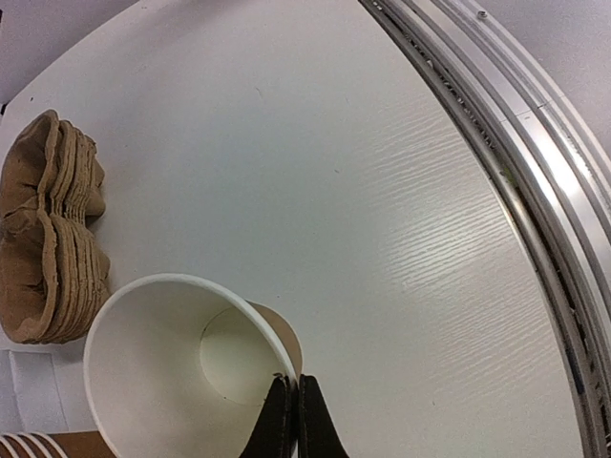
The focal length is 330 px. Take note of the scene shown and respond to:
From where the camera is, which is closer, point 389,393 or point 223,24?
point 389,393

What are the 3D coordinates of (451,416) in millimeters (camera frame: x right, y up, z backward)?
(107, -134, -181)

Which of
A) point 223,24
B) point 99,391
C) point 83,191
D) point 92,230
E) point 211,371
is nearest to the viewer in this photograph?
point 99,391

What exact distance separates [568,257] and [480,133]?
12.7 cm

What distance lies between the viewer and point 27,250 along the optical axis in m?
0.229

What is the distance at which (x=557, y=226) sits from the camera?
0.196m

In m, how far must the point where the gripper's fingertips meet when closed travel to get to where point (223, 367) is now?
0.078

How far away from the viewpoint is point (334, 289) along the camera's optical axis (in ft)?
0.752

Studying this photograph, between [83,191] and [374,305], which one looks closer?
[374,305]

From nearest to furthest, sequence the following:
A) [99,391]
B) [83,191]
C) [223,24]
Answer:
[99,391]
[83,191]
[223,24]

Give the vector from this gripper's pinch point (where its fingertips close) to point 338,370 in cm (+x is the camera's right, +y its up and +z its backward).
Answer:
(2.9, -5.0, -11.8)

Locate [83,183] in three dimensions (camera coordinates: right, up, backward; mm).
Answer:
(-197, 37, -255)

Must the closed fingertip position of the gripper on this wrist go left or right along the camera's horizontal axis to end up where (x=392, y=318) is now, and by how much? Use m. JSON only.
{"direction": "right", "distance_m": 0.067}

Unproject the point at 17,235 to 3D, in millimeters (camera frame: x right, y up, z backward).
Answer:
(-246, -10, -214)

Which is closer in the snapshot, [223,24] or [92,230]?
[92,230]

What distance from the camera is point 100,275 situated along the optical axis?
23.7 centimetres

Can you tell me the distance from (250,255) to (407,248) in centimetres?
11.9

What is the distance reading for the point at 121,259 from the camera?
28.3 centimetres

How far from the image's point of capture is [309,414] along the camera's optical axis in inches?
2.76

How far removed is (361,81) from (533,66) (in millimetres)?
175

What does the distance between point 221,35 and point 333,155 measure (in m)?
0.232

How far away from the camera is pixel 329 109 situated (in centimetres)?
27.6

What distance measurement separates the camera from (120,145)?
33.1cm

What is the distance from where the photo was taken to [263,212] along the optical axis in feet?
0.856

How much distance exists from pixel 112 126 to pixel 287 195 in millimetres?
258

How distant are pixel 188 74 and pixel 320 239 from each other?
254mm

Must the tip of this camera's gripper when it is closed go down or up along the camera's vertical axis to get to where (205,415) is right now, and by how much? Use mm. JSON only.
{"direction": "down", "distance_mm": 39}
